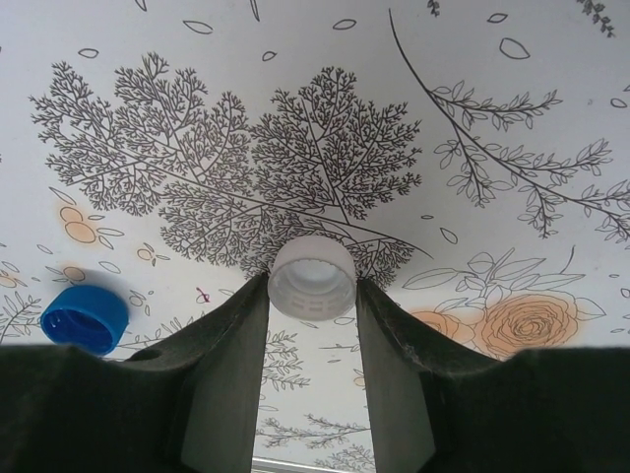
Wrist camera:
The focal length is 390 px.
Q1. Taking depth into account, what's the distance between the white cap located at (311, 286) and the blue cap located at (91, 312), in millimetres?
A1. Approx. 88 millimetres.

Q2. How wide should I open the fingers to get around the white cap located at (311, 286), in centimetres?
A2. Approx. 3.1 centimetres.

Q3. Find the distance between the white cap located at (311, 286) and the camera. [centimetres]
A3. Approx. 14.9 centimetres.

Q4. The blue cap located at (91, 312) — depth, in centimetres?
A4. Approx. 15.2 centimetres.

